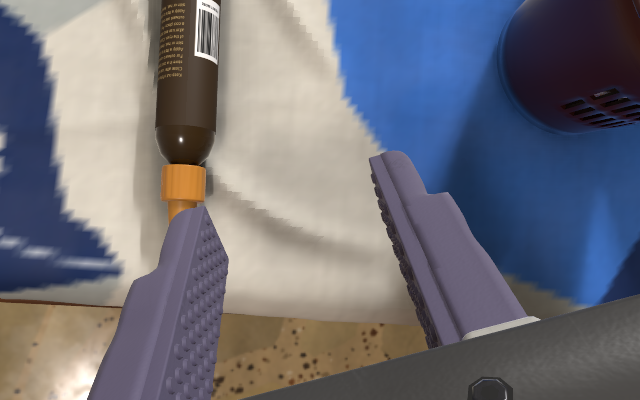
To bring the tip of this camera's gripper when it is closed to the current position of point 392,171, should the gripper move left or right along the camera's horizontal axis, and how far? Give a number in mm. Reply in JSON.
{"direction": "right", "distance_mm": 25}

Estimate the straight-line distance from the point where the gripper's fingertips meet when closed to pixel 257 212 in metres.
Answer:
0.112

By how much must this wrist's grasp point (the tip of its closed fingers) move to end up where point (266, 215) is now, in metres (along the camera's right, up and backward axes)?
(-0.020, -0.005, -0.110)

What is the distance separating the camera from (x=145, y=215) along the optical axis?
25.5 centimetres

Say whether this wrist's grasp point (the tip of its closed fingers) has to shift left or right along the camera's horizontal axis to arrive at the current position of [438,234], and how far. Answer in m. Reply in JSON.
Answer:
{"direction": "right", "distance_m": 0.030}

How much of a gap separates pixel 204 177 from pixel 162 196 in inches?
0.81

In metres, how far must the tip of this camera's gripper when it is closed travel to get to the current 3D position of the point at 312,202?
0.121

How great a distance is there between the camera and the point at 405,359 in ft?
0.211

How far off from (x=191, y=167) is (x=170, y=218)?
0.082ft

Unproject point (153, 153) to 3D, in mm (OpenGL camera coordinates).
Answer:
(-81, 23, -258)

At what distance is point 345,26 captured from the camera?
28.6cm

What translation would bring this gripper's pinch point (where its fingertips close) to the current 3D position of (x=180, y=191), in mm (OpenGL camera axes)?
(-55, 7, -83)

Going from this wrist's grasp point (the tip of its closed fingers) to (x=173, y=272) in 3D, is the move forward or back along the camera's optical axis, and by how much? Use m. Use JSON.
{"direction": "back", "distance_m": 0.032}

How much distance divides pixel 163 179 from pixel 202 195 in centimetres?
1.9

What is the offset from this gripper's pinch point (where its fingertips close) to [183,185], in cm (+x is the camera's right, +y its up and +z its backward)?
(-5.4, 0.9, -8.4)

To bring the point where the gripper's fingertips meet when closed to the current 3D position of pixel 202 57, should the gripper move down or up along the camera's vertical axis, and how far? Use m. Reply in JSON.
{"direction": "up", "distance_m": 0.068}

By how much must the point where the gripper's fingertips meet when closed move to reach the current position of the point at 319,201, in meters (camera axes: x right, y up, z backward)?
(0.007, 0.002, -0.122)

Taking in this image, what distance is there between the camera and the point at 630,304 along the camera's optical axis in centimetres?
6.2

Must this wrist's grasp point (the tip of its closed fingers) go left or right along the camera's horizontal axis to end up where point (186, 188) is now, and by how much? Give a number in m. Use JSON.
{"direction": "left", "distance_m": 0.053}

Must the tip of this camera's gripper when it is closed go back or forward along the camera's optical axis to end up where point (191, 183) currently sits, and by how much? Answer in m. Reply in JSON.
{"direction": "forward", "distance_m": 0.086}
